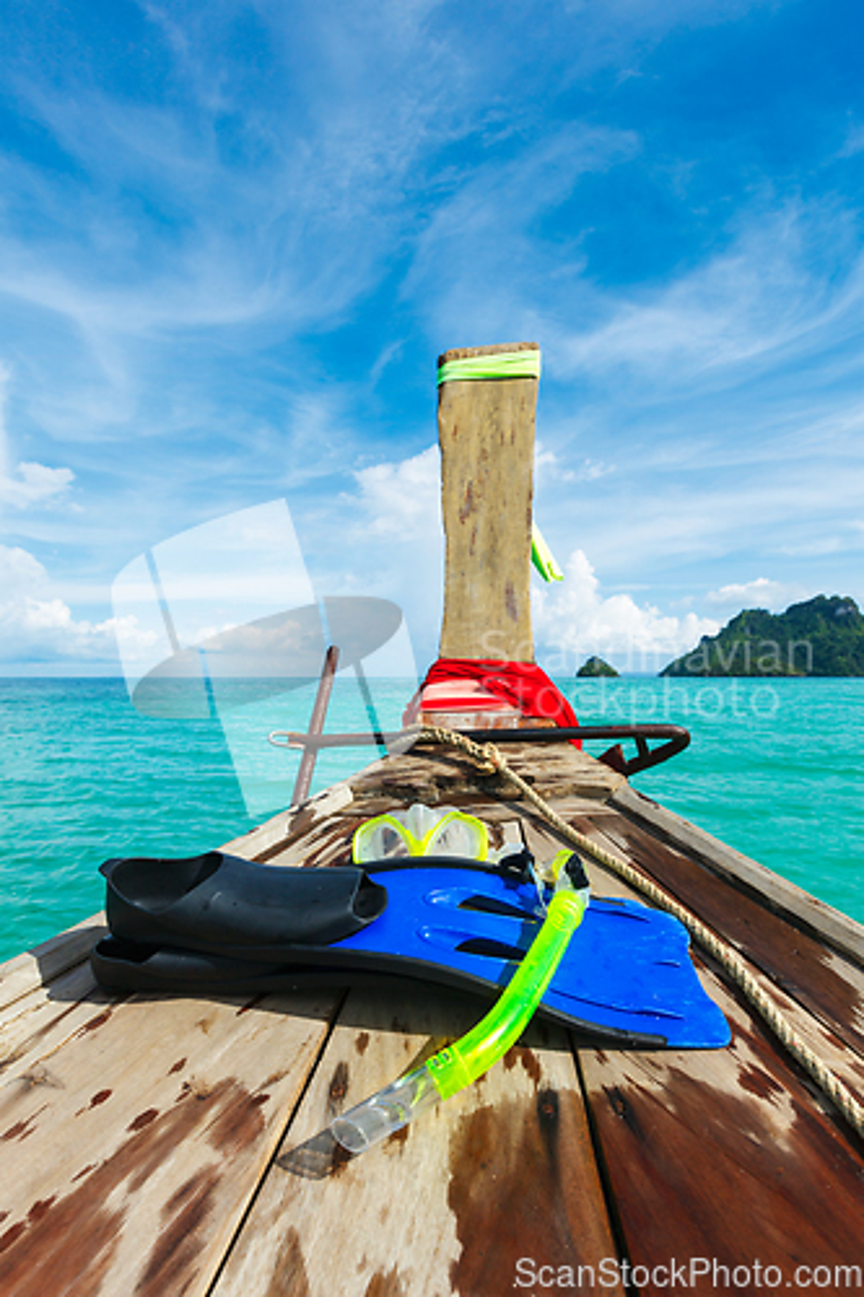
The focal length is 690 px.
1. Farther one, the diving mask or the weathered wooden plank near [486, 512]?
The weathered wooden plank
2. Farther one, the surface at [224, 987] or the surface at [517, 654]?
The surface at [517, 654]
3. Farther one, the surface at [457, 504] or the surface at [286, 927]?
The surface at [457, 504]
